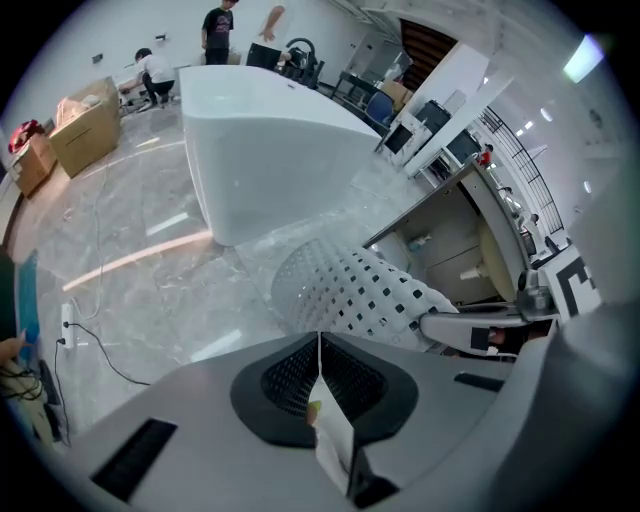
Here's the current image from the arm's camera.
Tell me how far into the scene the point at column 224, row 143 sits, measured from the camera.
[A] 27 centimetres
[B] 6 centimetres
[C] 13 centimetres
A
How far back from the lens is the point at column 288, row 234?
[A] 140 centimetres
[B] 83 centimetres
B
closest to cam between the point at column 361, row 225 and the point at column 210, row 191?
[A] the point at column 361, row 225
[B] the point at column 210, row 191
B
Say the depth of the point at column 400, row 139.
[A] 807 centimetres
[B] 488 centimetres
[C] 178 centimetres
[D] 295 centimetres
C
